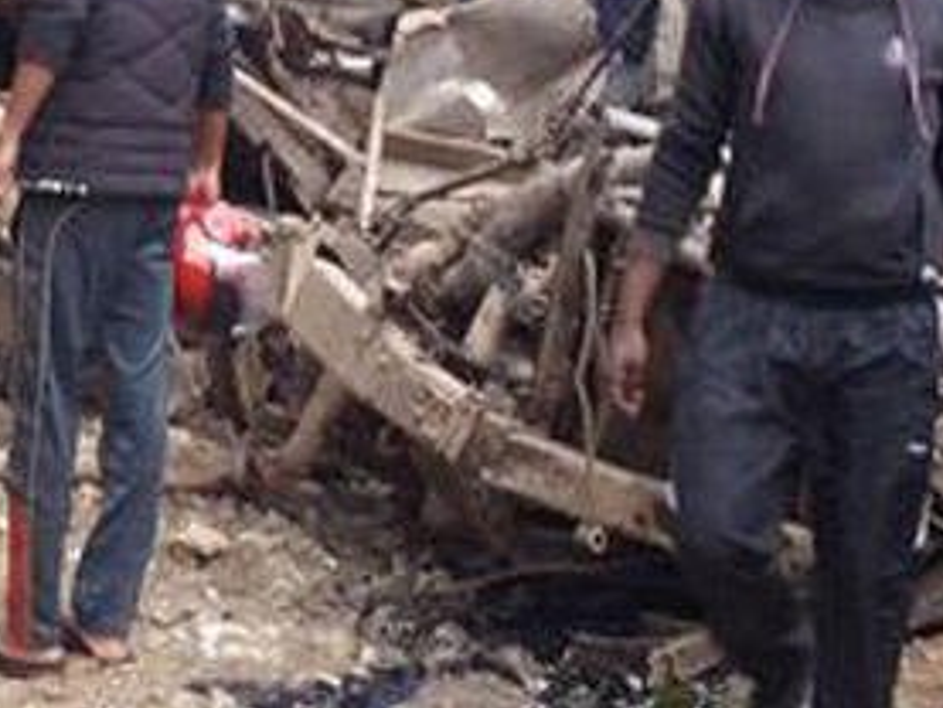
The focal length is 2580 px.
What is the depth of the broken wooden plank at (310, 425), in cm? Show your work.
Endpoints: (341, 384), (272, 490)
Actual size ≈ 26.2 cm
Size in the image = sqrt((341 - 272)^2 + (490 - 384)^2) = 126 px
Depth = focal length * actual size / size in the image = 2580 * 26.2 / 126 = 536.5 cm
